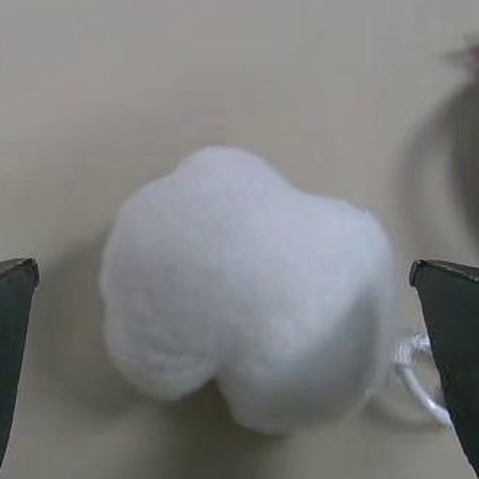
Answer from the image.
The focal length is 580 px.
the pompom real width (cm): 6
